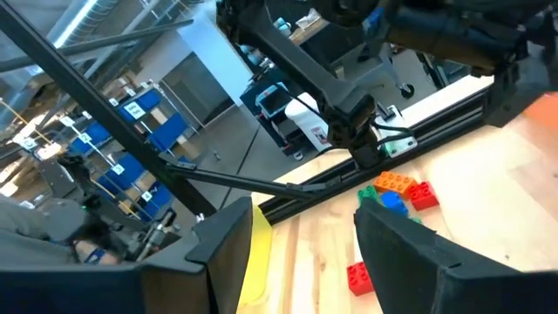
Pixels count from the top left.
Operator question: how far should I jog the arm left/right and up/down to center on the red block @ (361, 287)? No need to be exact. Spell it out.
Right by nine centimetres, down by twenty-one centimetres
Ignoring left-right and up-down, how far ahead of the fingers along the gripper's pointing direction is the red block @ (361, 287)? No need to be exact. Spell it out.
Seventeen centimetres
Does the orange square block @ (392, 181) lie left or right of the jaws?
Right
